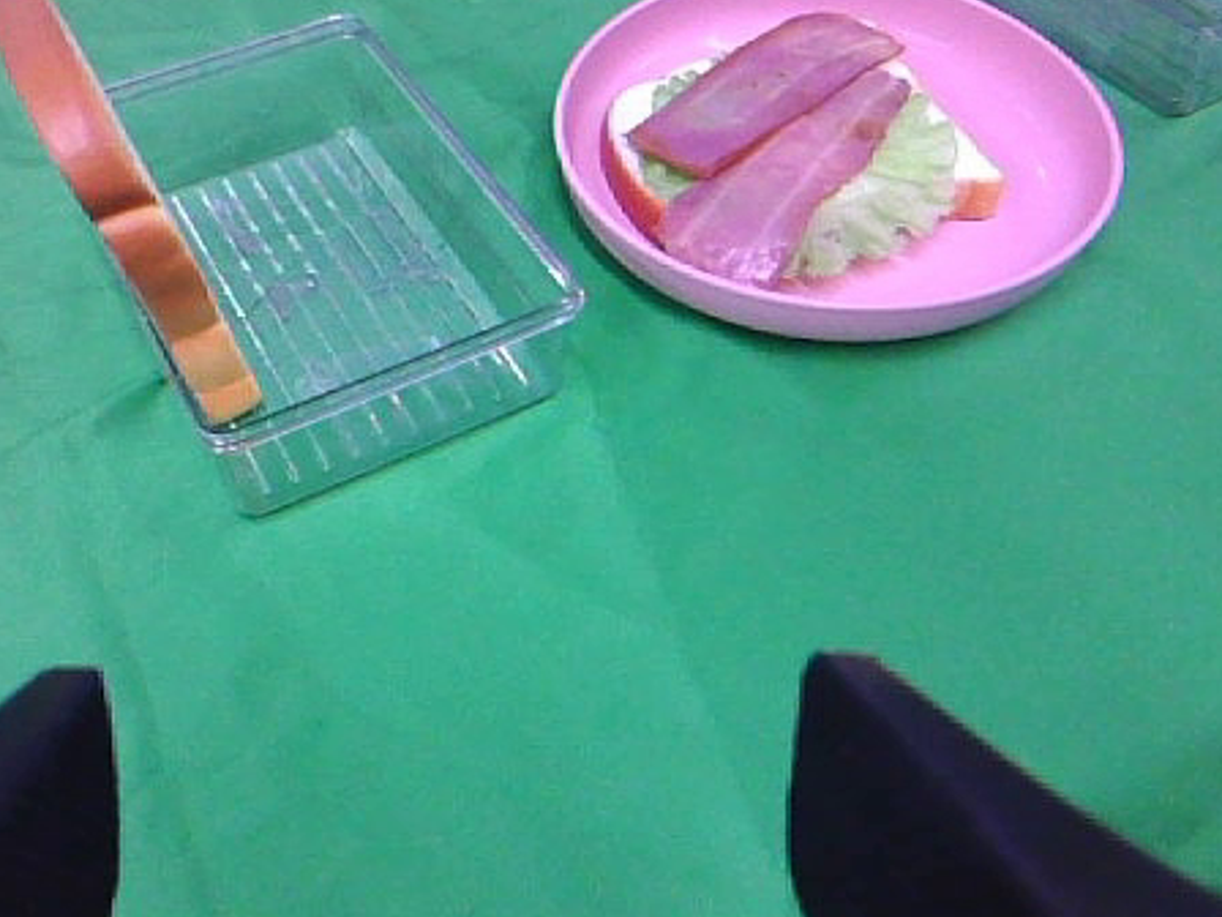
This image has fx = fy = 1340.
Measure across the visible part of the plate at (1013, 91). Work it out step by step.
True size: about 20.7 cm
Opposite edges: (557, 151), (1122, 151)
Apparent size = 1122 - 557 = 565 px
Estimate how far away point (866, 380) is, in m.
0.472
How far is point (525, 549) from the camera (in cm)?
43.1
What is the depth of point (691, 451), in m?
0.455
